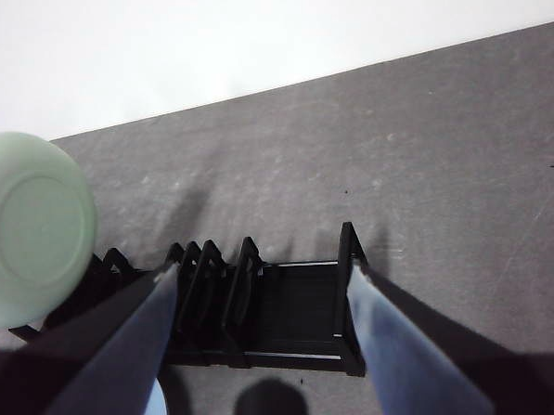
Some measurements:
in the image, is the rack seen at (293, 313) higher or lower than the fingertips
Lower.
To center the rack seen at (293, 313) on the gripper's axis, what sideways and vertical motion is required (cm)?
3.2 centimeters to the right and 21.1 centimeters down.
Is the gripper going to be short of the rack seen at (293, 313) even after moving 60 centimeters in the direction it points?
No.
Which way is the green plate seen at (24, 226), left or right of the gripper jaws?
Left.
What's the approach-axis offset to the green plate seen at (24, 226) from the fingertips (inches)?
About 8.9 inches.
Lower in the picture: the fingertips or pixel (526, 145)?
The fingertips.
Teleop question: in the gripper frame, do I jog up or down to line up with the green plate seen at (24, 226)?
Down.
